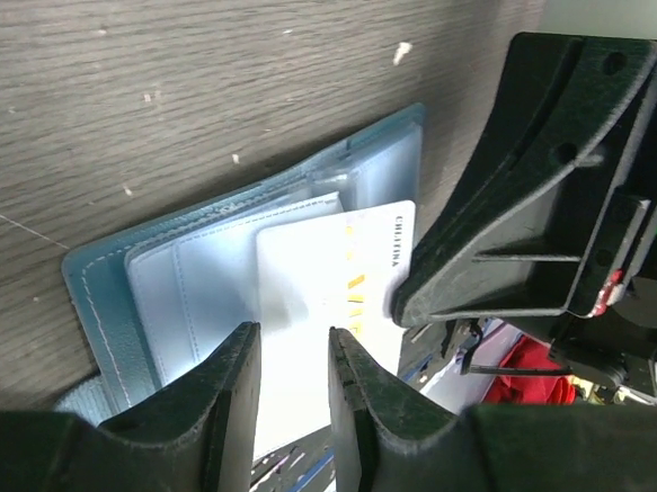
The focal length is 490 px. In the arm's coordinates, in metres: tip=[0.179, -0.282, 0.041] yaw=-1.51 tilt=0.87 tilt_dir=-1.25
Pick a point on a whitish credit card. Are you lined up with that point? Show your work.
Whitish credit card: at (307, 270)
Spot straight below the gripper: (253, 307)
Error right in the image: about 0.018 m
Error up in the image: about 0.009 m
Image right, in the arm's axes = (cos(yaw), sin(yaw)) = (cos(-1.51), sin(-1.51)) = (0.061, -0.998)
Image up, in the arm's axes = (-sin(yaw), cos(yaw)) = (0.998, 0.061)
Move = error right * image right + error up * image up = 0.018 * (0.061, -0.998) + 0.009 * (0.998, 0.061) = (0.010, -0.017) m
Target = tip + move = (0.179, -0.282) + (0.010, -0.017) = (0.189, -0.299) m
Distance to move = sqrt(0.010^2 + (-0.017)^2) = 0.01972 m
Lined up (within 0.02 m)? 0.01972 < 0.02, so yes
